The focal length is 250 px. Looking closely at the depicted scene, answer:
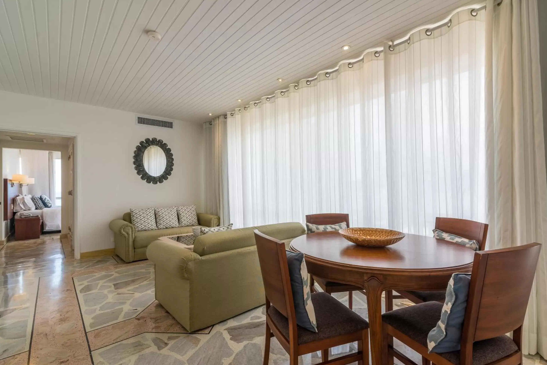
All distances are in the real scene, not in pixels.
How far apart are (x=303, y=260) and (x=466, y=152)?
189cm

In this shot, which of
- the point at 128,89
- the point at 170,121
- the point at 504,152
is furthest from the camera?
the point at 170,121

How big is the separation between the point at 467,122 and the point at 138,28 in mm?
3010

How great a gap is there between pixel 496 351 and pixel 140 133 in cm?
564

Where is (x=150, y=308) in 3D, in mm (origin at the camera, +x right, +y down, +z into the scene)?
(-1245, 1269, 2575)

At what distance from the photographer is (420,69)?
2429 mm

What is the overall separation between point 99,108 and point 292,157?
368cm

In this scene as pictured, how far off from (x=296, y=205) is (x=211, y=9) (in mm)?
2526

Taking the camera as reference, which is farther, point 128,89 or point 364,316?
point 128,89

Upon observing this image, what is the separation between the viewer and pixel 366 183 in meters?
2.81

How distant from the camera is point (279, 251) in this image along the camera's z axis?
1.17 m

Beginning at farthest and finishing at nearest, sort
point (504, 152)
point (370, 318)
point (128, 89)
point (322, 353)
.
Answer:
point (128, 89)
point (504, 152)
point (322, 353)
point (370, 318)

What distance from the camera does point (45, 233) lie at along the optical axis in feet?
23.0

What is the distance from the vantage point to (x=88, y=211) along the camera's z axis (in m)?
4.52

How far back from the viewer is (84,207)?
4.49 meters

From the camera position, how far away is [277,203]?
401 cm

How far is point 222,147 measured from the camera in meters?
5.09

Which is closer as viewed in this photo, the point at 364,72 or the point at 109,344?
the point at 109,344

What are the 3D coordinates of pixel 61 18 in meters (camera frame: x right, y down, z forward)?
(-1.78, -1.38, 2.16)

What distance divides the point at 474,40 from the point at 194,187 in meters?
5.28

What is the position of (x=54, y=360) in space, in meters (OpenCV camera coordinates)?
(-1.55, 1.26, 1.81)

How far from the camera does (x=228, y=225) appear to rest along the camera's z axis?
269cm
